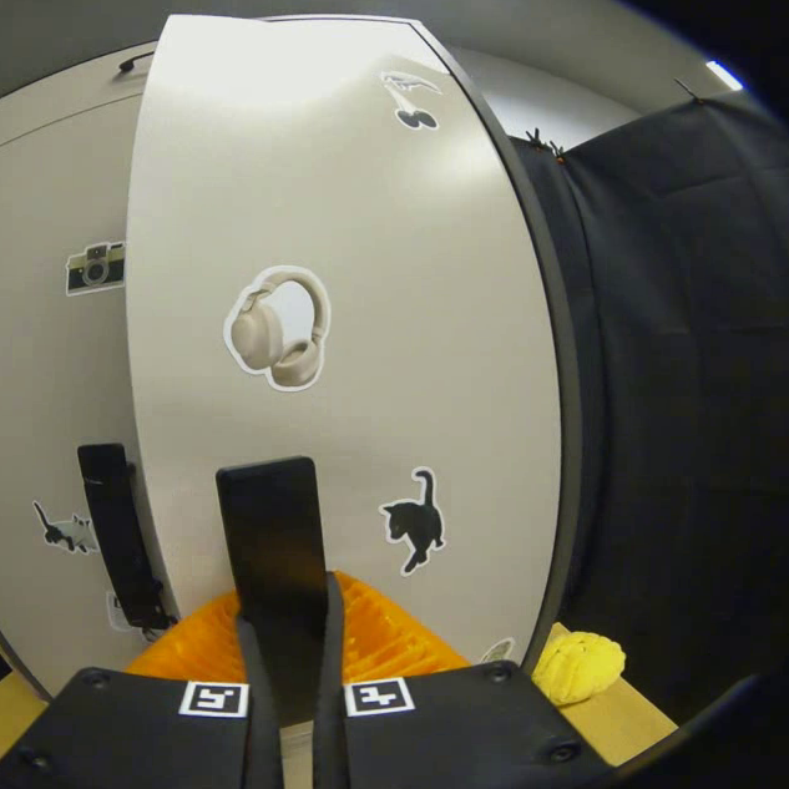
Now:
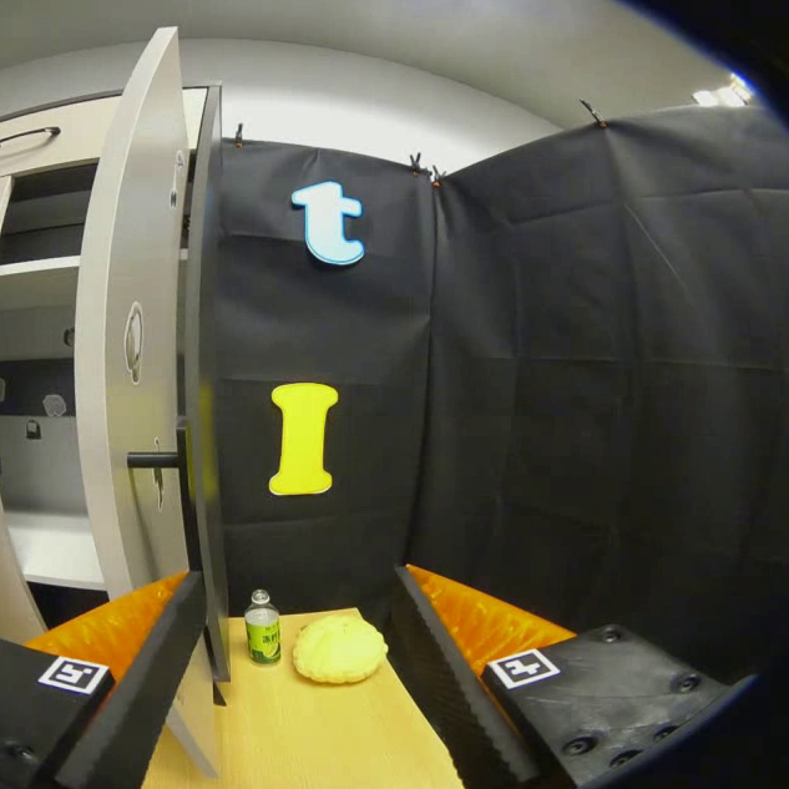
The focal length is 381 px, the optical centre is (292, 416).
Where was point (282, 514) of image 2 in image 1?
hidden
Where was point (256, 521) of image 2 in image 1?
hidden
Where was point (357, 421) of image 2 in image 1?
hidden
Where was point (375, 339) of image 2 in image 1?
hidden
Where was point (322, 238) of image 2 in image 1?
hidden
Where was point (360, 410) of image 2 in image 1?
hidden
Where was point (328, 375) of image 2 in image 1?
hidden
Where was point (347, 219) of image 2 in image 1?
hidden
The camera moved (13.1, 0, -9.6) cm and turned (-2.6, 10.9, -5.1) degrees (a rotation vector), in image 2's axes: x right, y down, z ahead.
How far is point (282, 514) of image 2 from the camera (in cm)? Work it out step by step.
In image 1: hidden, so can't triangulate
Depth: about 88.1 cm
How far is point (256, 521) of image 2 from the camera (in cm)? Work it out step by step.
In image 1: hidden, so can't triangulate
Depth: about 86.7 cm
